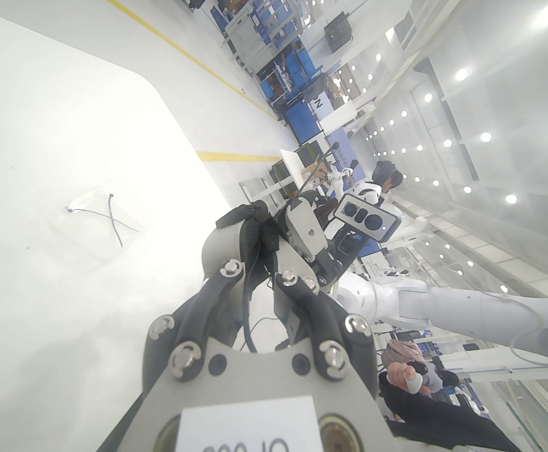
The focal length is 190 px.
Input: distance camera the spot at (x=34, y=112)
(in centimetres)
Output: 27.7 cm
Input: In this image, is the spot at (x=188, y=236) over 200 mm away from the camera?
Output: yep
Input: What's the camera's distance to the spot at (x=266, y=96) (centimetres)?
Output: 561.2 cm
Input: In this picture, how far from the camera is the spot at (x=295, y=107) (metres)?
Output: 5.827 m
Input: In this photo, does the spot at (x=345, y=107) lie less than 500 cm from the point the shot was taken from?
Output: nope
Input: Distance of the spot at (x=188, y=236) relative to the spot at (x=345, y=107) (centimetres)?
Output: 732.1 cm
